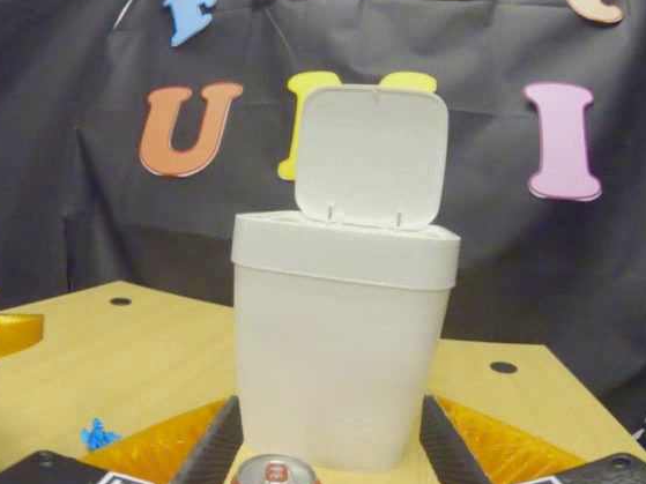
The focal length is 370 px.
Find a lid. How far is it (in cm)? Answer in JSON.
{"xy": [373, 128], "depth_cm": 46.0}
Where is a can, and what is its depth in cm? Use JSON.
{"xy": [275, 483], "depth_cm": 20.5}
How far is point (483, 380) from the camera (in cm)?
58.5
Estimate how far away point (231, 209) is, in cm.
88.1
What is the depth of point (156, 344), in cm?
60.1
